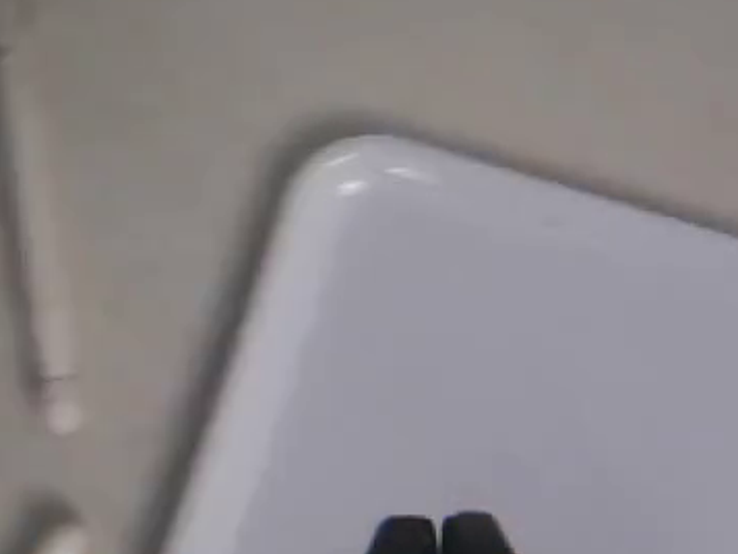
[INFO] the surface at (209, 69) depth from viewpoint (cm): 37
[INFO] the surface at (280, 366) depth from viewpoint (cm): 34
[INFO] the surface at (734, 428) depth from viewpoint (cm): 32
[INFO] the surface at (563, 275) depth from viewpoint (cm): 34
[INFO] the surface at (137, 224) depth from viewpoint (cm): 36
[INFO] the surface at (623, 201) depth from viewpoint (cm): 34
